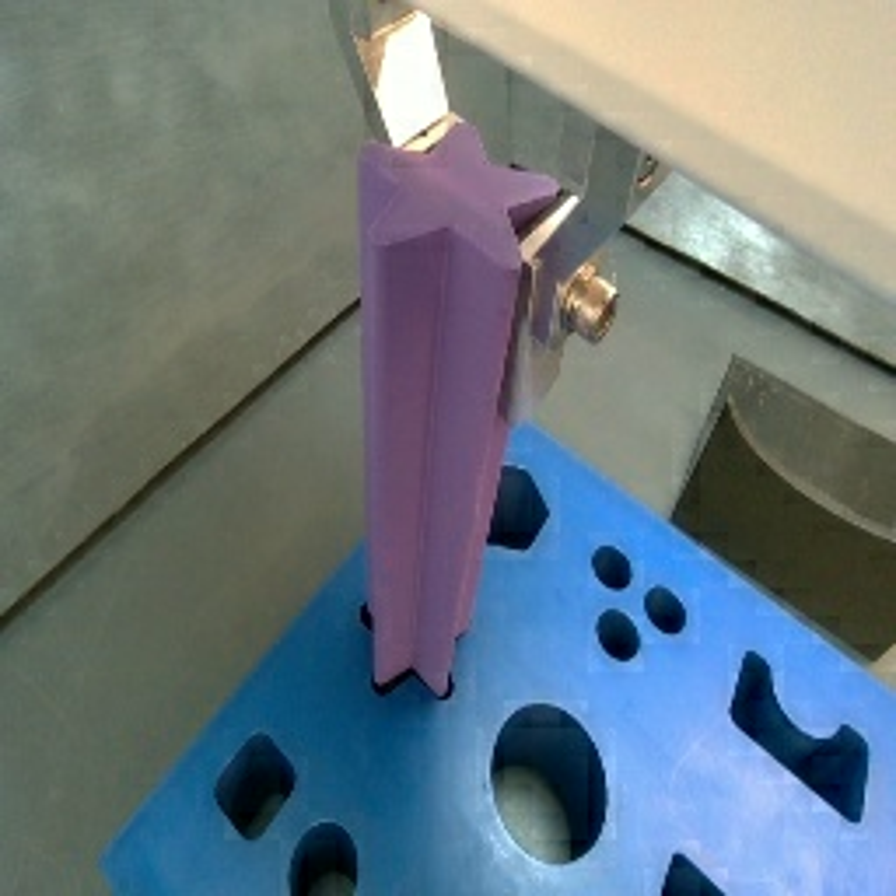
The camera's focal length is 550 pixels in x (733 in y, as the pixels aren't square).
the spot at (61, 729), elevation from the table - 0 inches
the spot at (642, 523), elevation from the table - 2 inches
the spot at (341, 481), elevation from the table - 0 inches
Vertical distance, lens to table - 10 inches
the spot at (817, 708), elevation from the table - 2 inches
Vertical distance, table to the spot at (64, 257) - 3 inches
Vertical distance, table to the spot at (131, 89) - 5 inches
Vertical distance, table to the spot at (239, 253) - 2 inches
